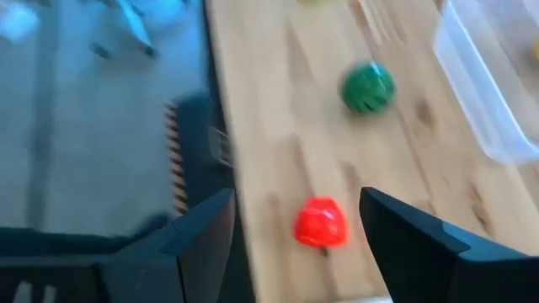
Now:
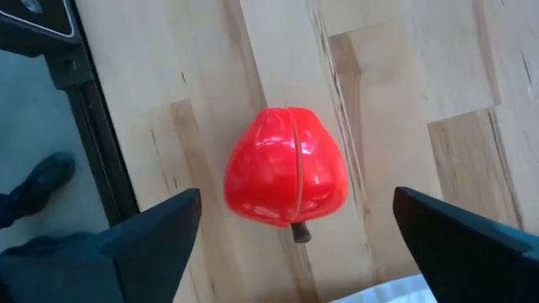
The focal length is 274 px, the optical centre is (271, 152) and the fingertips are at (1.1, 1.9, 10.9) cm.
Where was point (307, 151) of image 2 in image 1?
[329, 216]
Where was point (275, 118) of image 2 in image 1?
[316, 202]
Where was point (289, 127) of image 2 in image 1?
[322, 206]
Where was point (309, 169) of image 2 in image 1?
[329, 223]
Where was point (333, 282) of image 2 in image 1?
[349, 294]
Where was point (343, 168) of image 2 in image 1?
[344, 223]
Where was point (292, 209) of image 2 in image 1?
[320, 239]
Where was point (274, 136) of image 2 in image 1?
[315, 209]
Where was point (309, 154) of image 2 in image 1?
[330, 217]
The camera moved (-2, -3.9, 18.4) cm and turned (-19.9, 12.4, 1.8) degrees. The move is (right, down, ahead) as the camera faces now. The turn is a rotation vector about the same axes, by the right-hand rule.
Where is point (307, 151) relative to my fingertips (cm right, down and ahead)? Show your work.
Match in image 1: (329, 216)
Lens distortion: small
With the camera's turn undone = (329, 216) rotated by (19.9, -12.4, -1.8) degrees = (268, 118)
Shift in x = 268 - 307 = -39 px
Pixels from centre = 268 - 271 = -3 px
Depth = (focal length · move right - pixels from centre · move ahead) / shift = (274 · (-2) - (-3) · 18.4) / (-39) = (-548 - (-55.2)) / (-39) = -492.8 / (-39) = 12.6 cm
Right of the camera = (x - centre x) · depth / focal length = (307 - 271) · 12.6 / 274 = 1.7 cm
Down from the camera = (y - centre y) · depth / focal length = (151 - 152) · 12.6 / 274 = 0.0 cm
From the fingertips = (right, down, depth) - fingertips = (1.7, 0.0, 12.6) - (1.1, 1.9, 10.9) = (0.6, -1.9, 1.7) cm
Would the fingertips close on that exact spot? no
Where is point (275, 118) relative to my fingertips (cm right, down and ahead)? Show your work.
Match in image 1: (316, 202)
Lens distortion: small, but the parallax is too slight for a reliable depth
Depth ≈ 13.2 cm
Right of the camera = (x - centre x) · depth / focal length = (275 - 271) · 13.2 / 274 = 0.2 cm
Down from the camera = (y - centre y) · depth / focal length = (118 - 152) · 13.2 / 274 = -1.6 cm
From the fingertips = (right, down, depth) - fingertips = (0.2, -1.6, 13.2) - (1.1, 1.9, 10.9) = (-0.9, -3.5, 2.3) cm
Would the fingertips close on that exact spot? no
